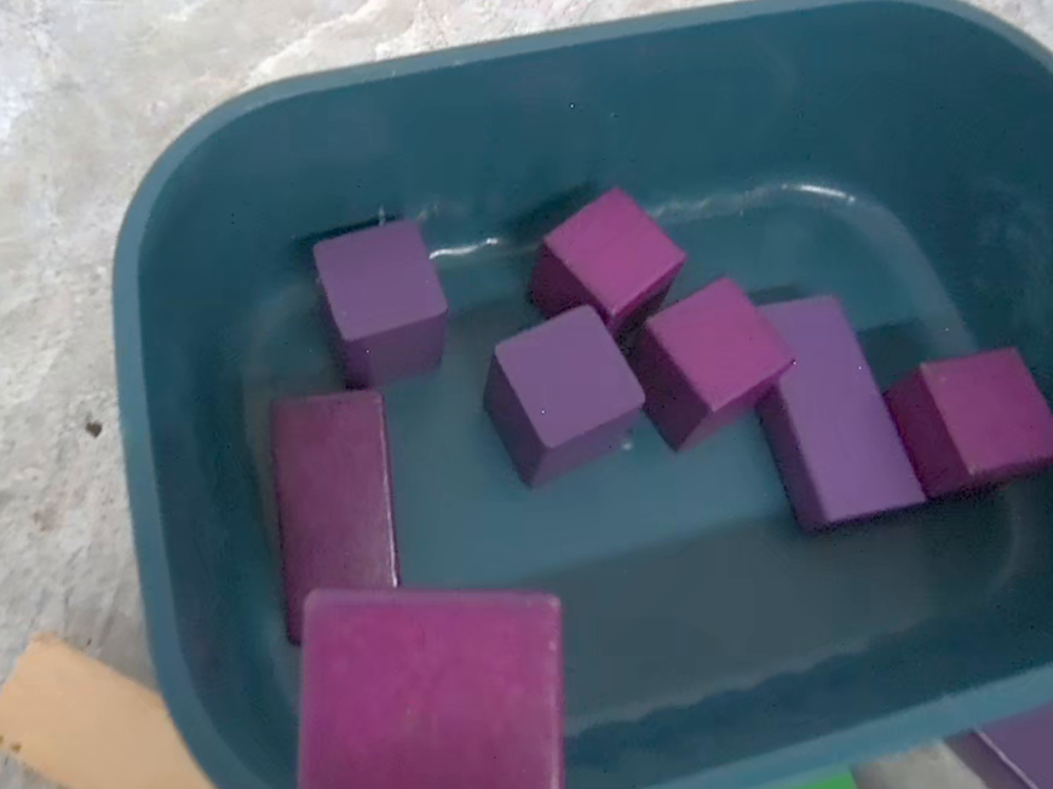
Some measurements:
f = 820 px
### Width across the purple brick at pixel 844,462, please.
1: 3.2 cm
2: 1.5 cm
1

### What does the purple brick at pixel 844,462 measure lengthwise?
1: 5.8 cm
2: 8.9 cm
1

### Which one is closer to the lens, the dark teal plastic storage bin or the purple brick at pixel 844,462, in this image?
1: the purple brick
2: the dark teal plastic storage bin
1

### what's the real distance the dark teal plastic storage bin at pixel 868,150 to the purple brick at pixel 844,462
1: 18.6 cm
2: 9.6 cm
2

